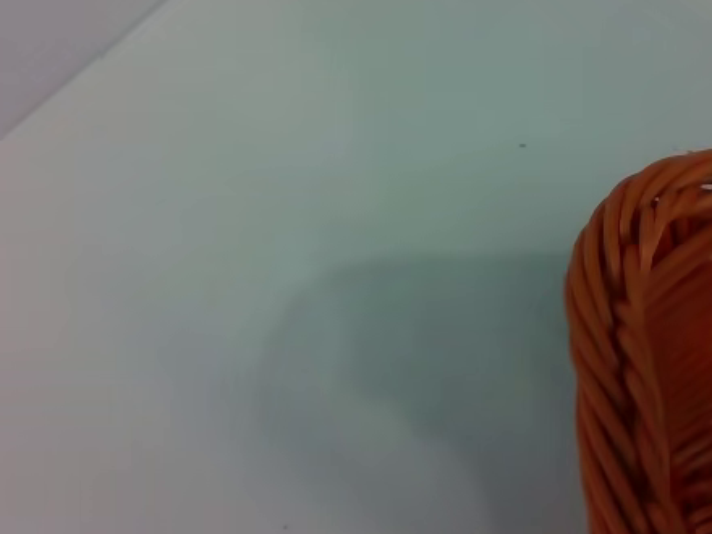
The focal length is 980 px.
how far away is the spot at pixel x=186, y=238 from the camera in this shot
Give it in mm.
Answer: 323
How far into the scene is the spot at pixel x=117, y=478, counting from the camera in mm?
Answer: 286
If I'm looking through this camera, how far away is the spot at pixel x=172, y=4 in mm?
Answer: 375
